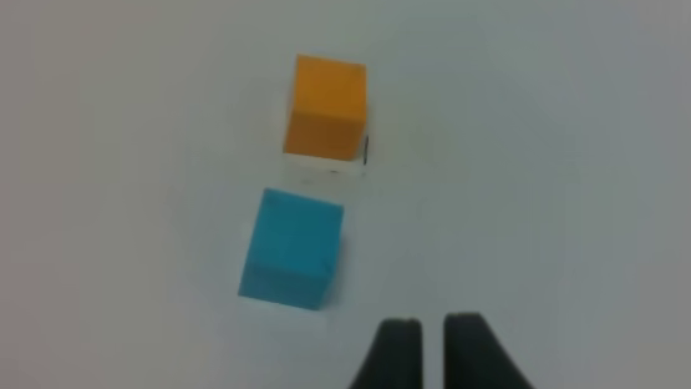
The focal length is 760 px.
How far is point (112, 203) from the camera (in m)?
0.386
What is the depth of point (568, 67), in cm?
55.3
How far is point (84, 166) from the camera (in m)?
0.394
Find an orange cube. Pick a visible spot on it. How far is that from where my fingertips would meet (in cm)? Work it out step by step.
Where the fingertips would meet: at (416, 353), depth ≈ 12.0 cm
Orange cube: at (326, 107), depth ≈ 40.6 cm
Ahead = object depth − fingertip depth = 40.6 − 12.0 = 28.6 cm
Right of the fingertips ≈ -4.2 cm
Down from the fingertips ≈ -6.0 cm
Straight-line distance = √(ahead² + right² + down²) = √(28.6² + (-4.2)² + (-6.0)²) = 29.5 cm
